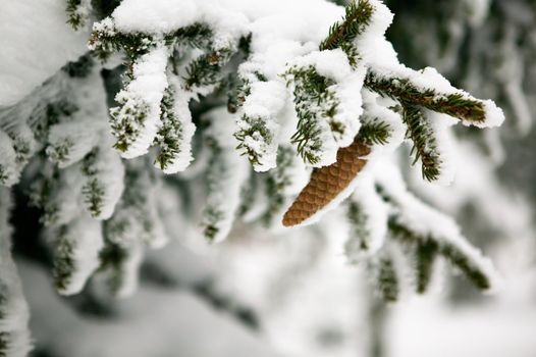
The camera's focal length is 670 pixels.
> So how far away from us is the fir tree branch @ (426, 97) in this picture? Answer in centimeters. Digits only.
57.3
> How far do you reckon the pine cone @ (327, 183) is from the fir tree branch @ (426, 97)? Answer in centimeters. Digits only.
12.4
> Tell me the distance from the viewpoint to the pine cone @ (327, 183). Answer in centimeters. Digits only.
63.3
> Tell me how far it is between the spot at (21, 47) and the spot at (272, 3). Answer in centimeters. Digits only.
25.3
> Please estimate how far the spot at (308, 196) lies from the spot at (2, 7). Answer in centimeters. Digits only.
34.2
